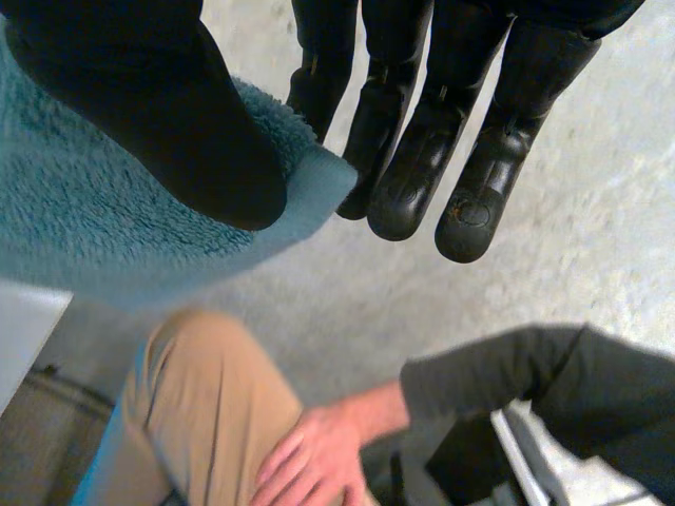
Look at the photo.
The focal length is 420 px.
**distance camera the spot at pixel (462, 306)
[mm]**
921 mm

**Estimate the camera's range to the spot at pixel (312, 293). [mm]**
866 mm

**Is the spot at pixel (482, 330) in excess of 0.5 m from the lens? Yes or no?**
Yes

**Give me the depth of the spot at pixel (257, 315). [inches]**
35.1 in

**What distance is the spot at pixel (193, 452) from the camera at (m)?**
0.443 m

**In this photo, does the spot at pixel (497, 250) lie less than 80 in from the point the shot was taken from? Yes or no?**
Yes

